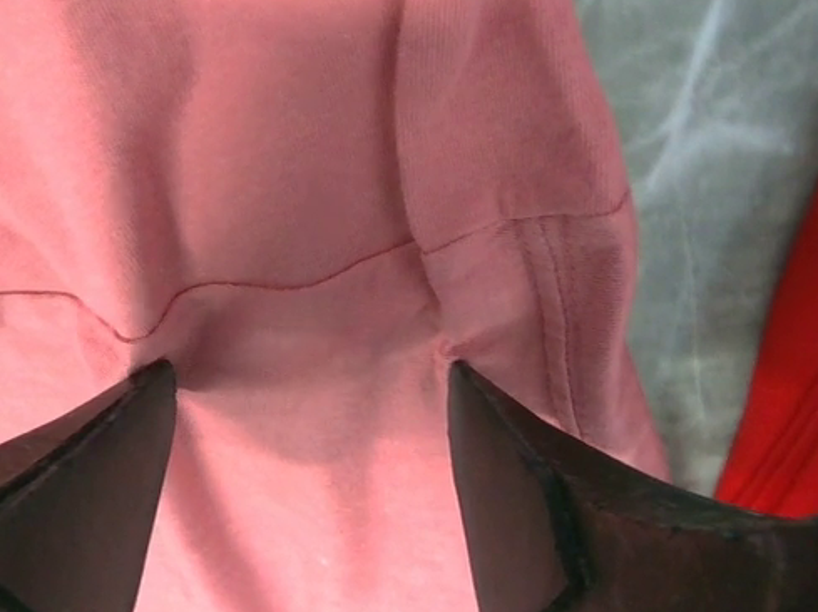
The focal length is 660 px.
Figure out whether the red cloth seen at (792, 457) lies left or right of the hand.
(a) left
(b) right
b
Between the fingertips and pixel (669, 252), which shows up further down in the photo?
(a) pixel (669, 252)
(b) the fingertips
b
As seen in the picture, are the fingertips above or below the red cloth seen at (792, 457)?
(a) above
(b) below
a
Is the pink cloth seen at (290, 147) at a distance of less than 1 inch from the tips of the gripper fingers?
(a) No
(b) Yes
a
